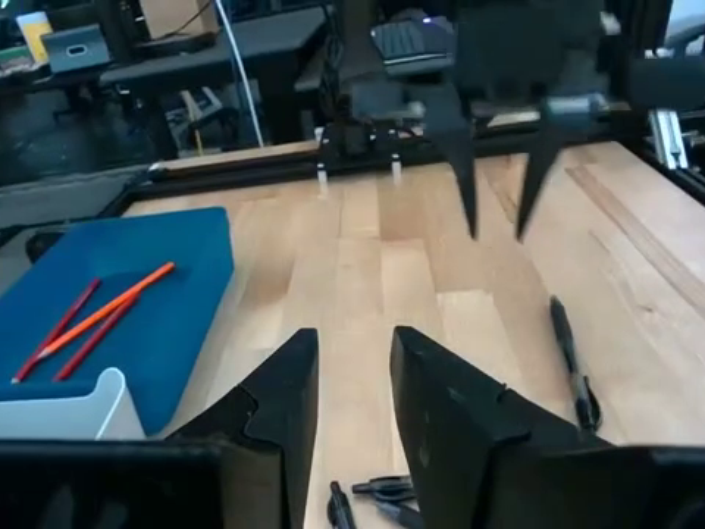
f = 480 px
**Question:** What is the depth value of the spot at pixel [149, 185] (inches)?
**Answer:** 28.7 in.

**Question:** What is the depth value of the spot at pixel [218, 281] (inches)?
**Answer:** 18.0 in.

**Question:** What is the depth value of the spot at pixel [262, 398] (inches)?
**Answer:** 2.7 in.

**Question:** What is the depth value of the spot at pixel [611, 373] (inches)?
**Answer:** 13.5 in.

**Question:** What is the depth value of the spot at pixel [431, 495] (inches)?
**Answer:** 3.2 in.

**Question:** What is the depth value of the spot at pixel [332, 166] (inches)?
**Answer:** 27.0 in.

